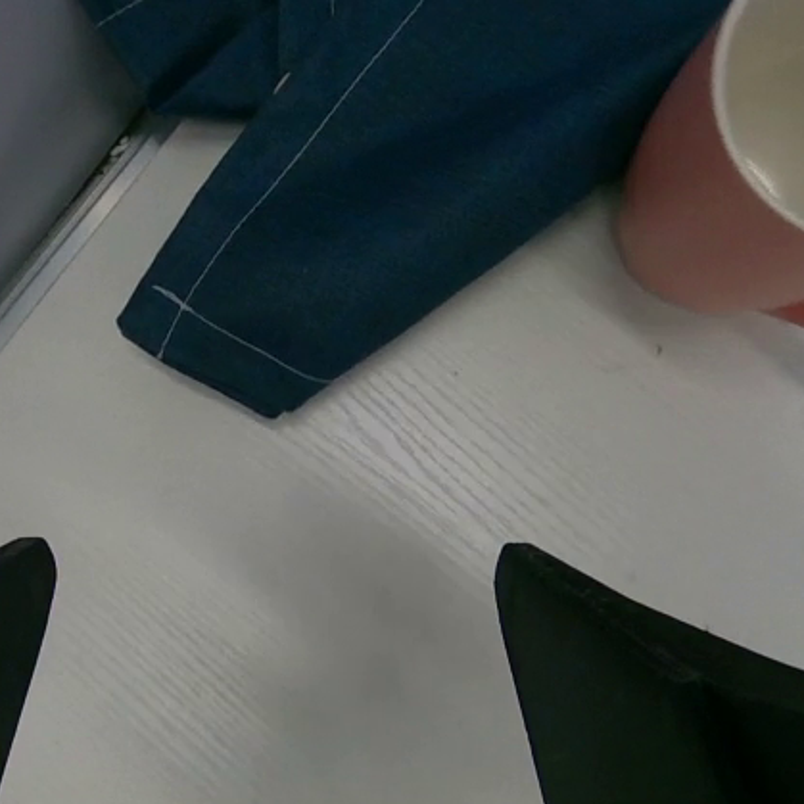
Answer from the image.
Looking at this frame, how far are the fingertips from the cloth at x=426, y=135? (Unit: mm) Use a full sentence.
The distance separating the cloth at x=426, y=135 from the fingertips is 164 mm.
